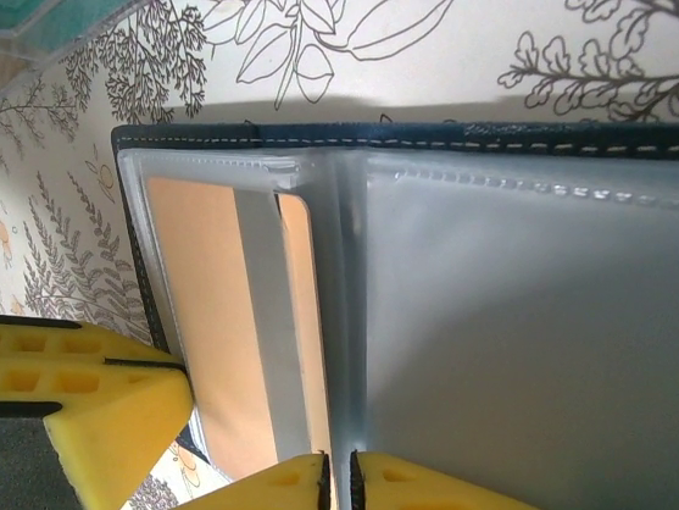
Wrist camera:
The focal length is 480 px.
Query: my fingertips and the tray @ (15, 31), less than 0.2 meters apart?
Result: Yes.
